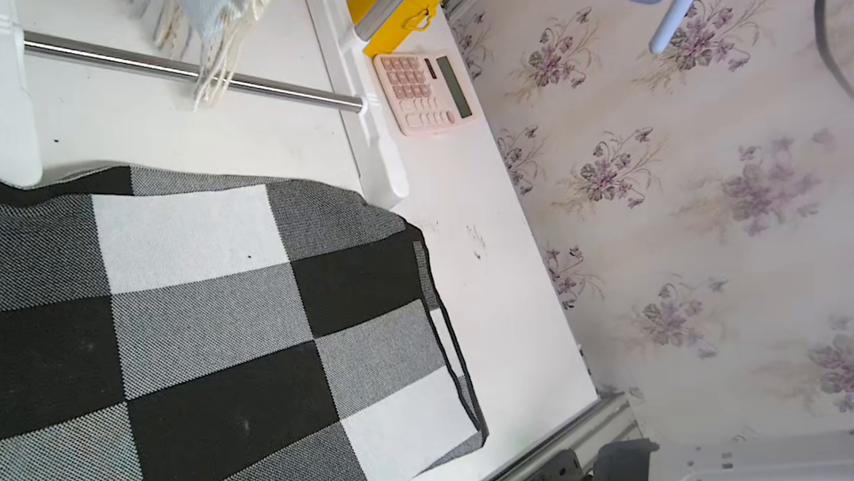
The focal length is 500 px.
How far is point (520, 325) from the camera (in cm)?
70.2
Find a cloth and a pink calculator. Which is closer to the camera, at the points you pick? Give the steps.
Cloth: at (202, 368), depth ~ 39.0 cm
Pink calculator: at (419, 80), depth ~ 71.7 cm
Comparison: 39.0 < 71.7
Closer to the camera: cloth
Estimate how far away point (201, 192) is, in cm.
44.1
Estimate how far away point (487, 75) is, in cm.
94.9
